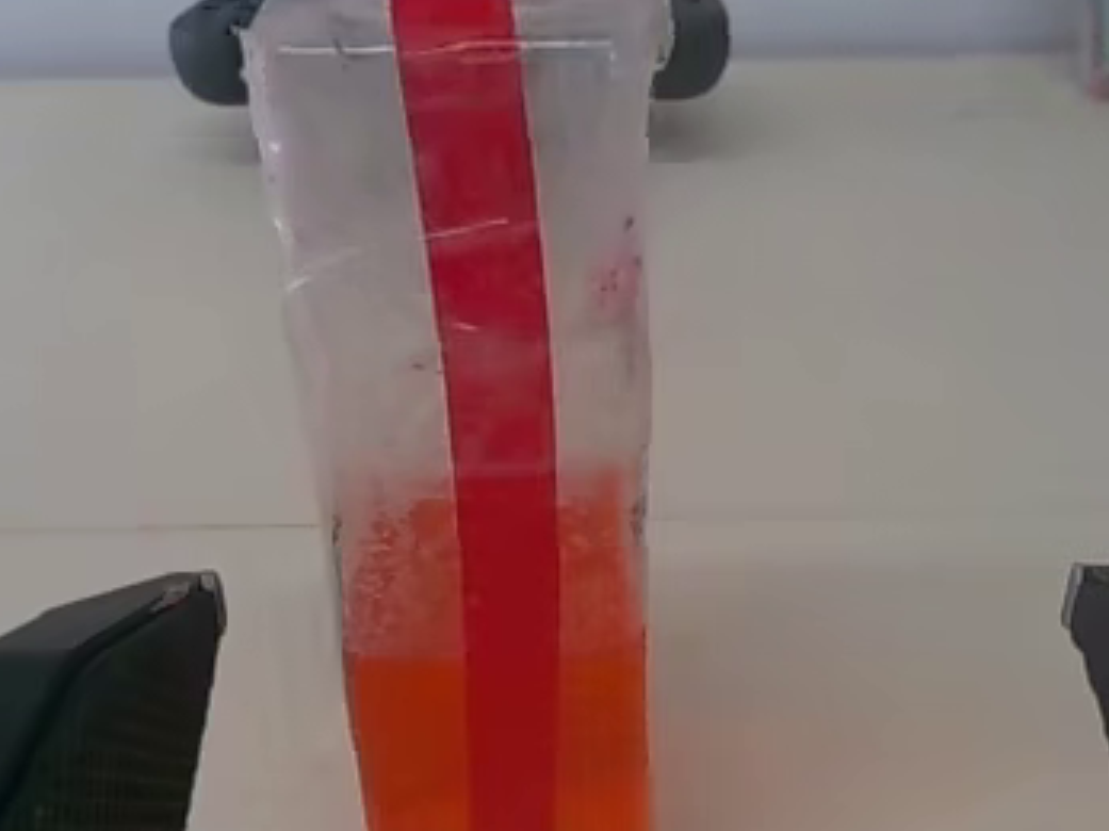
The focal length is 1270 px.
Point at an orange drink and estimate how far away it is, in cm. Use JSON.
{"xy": [484, 784], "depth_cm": 17.4}
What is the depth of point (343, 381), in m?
0.147
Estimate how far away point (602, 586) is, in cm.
16.3
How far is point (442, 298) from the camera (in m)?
0.143
